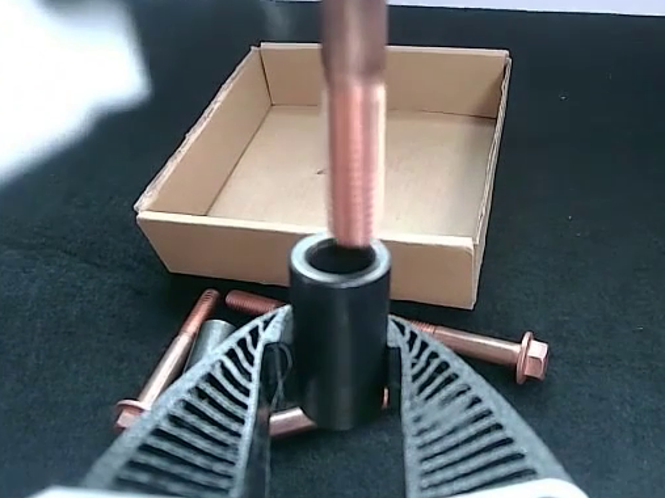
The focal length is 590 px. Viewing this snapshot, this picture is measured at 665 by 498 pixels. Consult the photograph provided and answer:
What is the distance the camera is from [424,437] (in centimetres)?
9.4

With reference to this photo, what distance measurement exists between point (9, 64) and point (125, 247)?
0.926 ft

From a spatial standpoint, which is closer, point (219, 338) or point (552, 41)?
point (219, 338)

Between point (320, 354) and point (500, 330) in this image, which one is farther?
point (500, 330)

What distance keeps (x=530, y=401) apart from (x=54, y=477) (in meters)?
0.191

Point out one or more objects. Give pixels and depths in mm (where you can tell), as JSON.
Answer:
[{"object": "upright black sleeve", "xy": [336, 333], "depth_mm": 111}, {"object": "empty cardboard box", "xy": [273, 191], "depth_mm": 337}, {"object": "grey sleeve", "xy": [211, 342]}]

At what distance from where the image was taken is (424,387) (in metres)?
0.105

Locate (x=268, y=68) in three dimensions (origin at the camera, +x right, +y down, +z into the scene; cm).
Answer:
(-4.1, -11.6, 38.0)

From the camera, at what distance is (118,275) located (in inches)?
12.29

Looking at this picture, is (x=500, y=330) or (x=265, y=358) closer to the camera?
(x=265, y=358)

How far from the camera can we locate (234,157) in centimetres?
35.3

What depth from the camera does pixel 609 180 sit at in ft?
1.042

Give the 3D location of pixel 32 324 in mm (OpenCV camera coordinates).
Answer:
(-146, 37, 298)

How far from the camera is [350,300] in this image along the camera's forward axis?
10.7 centimetres

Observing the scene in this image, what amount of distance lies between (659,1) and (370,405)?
0.426m

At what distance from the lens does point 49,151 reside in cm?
40.2

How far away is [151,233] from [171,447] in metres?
0.201

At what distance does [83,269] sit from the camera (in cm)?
31.9
